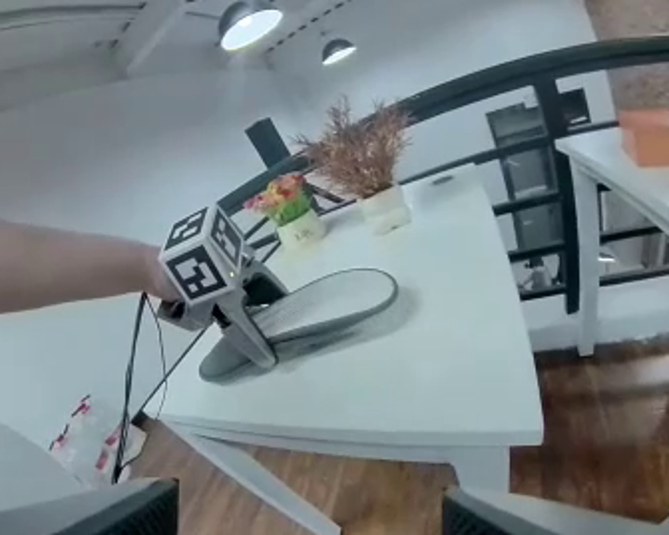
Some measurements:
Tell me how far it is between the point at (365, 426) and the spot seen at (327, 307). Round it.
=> 15 cm.
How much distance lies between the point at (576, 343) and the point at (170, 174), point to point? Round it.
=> 383 cm.
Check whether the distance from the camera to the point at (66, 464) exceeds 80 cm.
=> Yep.
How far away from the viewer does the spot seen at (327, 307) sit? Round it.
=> 36 cm.
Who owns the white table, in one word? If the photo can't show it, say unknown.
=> Unknown
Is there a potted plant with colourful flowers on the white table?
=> Yes, a small pot with colourful flowers stands on the table.
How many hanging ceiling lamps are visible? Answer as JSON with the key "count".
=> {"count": 2}
